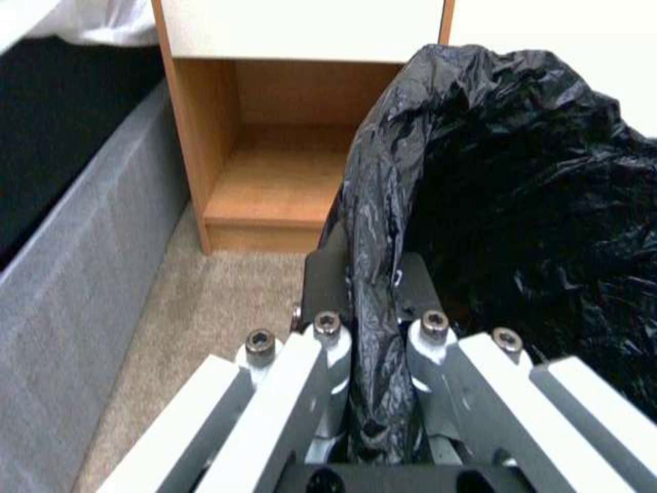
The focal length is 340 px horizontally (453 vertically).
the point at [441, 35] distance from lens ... 0.440 m
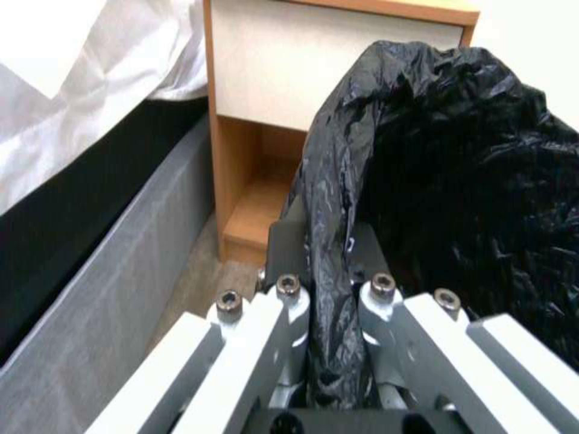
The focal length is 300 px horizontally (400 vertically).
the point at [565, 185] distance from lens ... 0.181 m
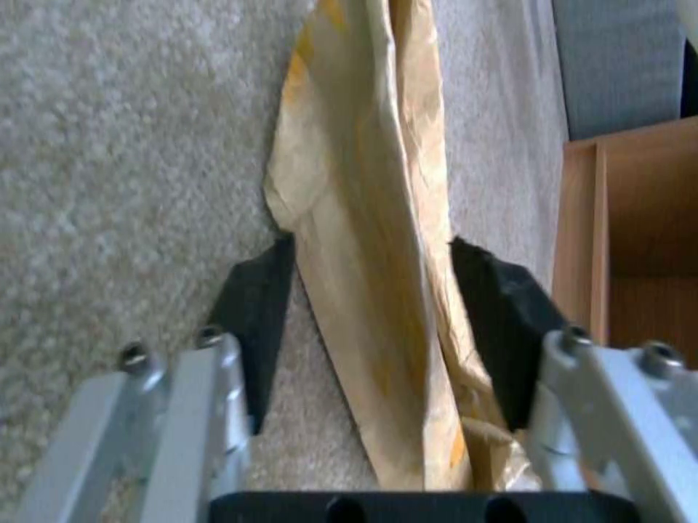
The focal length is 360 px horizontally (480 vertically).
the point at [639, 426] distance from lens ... 0.059 m
